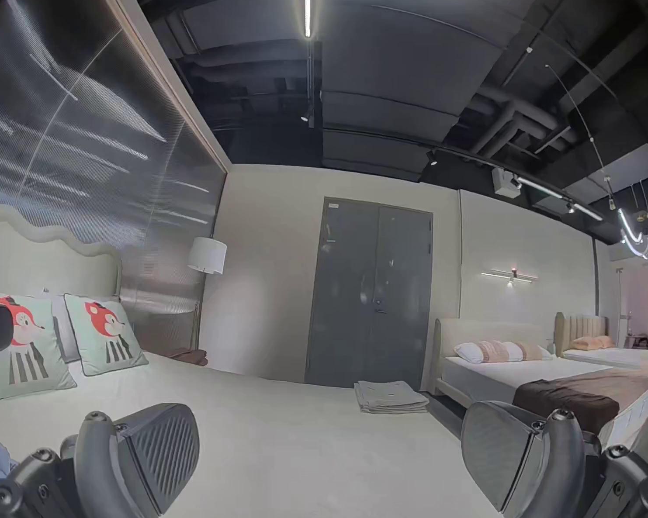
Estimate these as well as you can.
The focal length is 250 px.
> Estimate how far from the lens the surface at (244, 367) is. (Unit: m) Format: JSON
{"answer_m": 2.67}
> Can you see whether the surface at (169, 197) or the surface at (245, 193) is farther from the camera? Format: JSON
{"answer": "surface at (245, 193)"}
> camera distance: the surface at (178, 188) less than the surface at (370, 432)? Format: JSON
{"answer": false}
> The surface at (513, 351) or the surface at (545, 344), farther from camera? Format: JSON
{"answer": "surface at (545, 344)"}
